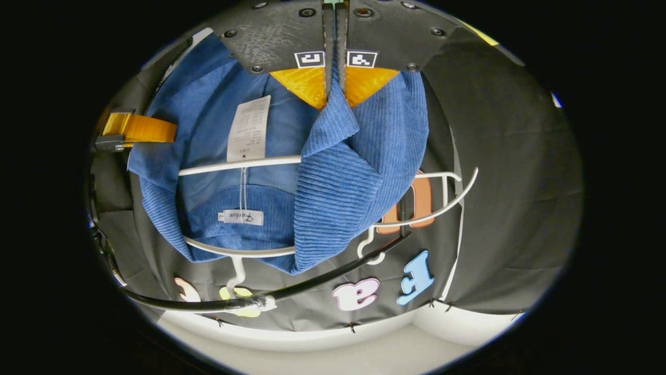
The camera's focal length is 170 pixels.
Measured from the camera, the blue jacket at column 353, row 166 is 11 cm away.
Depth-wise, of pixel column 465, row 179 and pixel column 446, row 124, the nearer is pixel column 465, row 179.
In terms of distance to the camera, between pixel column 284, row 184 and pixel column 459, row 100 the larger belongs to pixel column 459, row 100.
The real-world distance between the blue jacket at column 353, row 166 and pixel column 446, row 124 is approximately 92 cm.
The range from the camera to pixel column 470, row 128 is 55 cm.
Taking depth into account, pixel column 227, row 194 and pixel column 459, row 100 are 99 cm apart.
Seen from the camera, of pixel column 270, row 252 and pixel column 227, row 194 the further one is pixel column 227, row 194.
